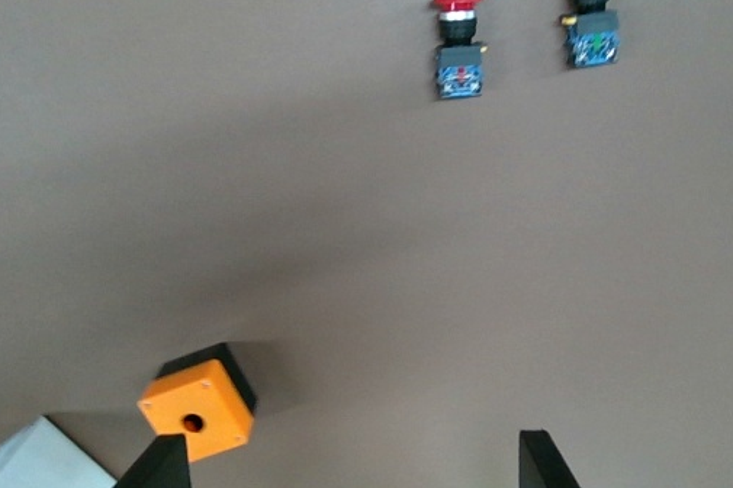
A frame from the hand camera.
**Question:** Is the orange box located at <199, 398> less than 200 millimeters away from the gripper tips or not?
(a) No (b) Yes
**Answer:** (a)

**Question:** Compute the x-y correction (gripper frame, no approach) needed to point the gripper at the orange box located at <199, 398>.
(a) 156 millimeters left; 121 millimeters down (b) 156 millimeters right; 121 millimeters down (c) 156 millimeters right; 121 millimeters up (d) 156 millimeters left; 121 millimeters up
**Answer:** (a)

